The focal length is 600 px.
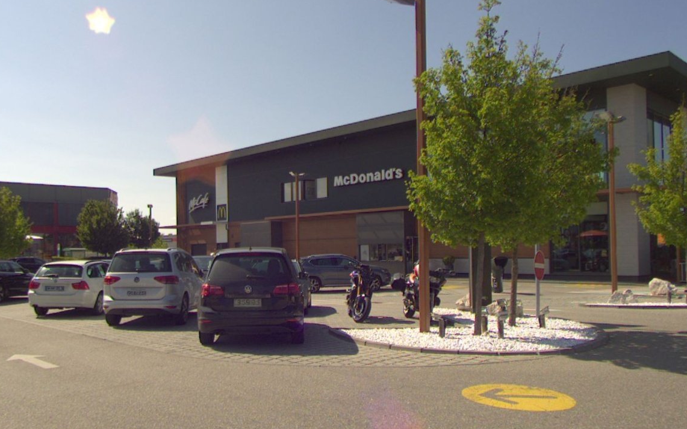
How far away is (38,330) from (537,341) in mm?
8999

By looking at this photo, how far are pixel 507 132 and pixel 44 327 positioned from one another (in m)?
9.54

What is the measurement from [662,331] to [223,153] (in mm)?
38922

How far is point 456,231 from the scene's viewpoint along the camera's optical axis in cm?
1012

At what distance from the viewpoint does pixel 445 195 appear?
987cm

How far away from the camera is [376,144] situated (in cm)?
3893

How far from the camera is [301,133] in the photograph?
134ft

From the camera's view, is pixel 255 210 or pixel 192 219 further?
pixel 192 219

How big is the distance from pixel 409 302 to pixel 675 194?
26.2ft

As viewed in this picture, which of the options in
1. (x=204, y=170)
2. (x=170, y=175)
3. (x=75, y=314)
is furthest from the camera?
(x=170, y=175)

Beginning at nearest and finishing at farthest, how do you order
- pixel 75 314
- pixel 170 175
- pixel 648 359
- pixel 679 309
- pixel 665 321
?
1. pixel 648 359
2. pixel 665 321
3. pixel 75 314
4. pixel 679 309
5. pixel 170 175

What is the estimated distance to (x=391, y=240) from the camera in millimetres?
36714

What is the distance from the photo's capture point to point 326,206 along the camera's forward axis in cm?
4168

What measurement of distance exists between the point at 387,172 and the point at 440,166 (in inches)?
1122

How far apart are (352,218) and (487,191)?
30865mm

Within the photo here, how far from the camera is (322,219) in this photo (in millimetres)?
41843

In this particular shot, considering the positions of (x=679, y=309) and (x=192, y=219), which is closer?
(x=679, y=309)

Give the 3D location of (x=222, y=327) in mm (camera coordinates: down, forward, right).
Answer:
(1661, 8982, -1861)

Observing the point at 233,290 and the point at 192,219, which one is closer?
the point at 233,290

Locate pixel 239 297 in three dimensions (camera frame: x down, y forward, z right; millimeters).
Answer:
(1236, 9075, -1598)

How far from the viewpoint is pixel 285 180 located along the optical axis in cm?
4448

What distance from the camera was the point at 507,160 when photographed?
10.2m

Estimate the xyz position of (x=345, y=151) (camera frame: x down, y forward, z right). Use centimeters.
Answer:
(-400, 4061, 5)
